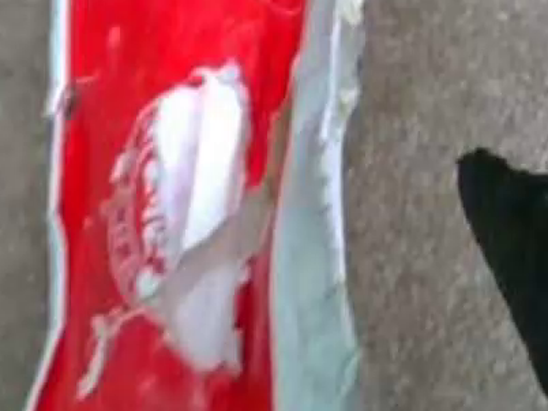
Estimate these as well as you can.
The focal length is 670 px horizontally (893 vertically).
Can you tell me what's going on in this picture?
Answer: A blurry close-up shows a torn, worn red-and-white piece of packaging lying on a rough grey-brown surface, with a dark pointed shape at the right edge.
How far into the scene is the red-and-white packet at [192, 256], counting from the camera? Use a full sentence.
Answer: The red-and-white packet at [192, 256] has a depth from the camera of 146 mm.
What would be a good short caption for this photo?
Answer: Worn packaging on rough ground
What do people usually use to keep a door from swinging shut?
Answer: A doorstop
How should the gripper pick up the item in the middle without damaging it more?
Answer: Grip it gently by a sturdy edge, keeping away from the torn parts.
